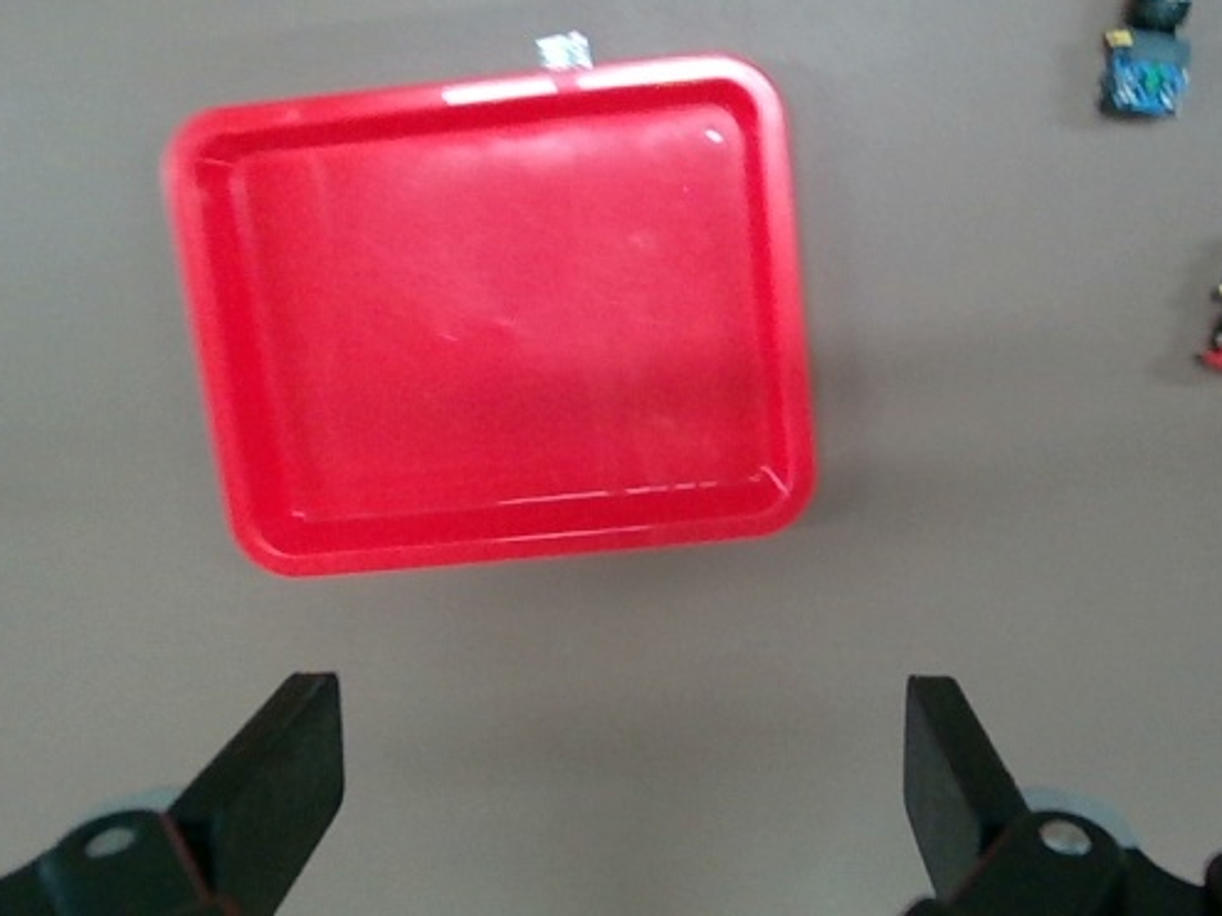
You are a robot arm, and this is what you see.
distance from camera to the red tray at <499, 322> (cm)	54.7
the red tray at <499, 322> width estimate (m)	0.331
